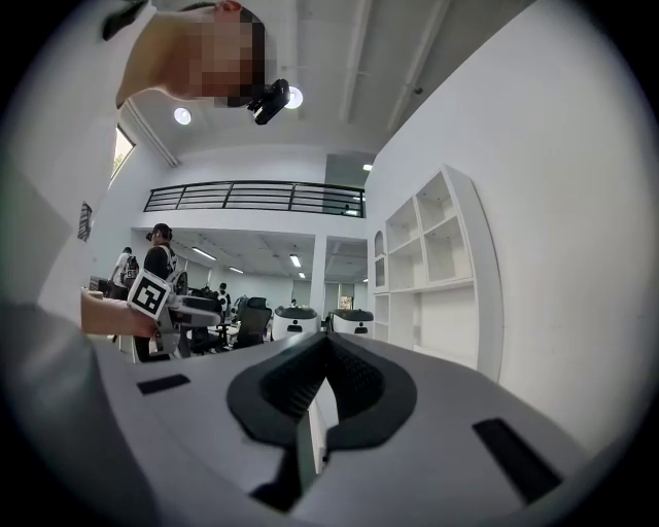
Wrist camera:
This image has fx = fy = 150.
Query: What is the depth value of pixel column 397, row 204?
Options: 1.7m | 0.9m | 0.4m | 3.3m
Result: 1.7m
Query: How far is pixel column 240, row 199 from where the picture was taken?
Options: 5.9m | 3.0m | 1.6m
Result: 3.0m
Query: Does the camera see pixel column 298, row 183 at a greater distance than pixel column 342, row 119?
Options: Yes | No
Result: No
Query: How far is pixel column 265, row 178 from pixel column 350, row 256?
Options: 1.8m | 2.9m | 1.2m | 0.7m
Result: 2.9m
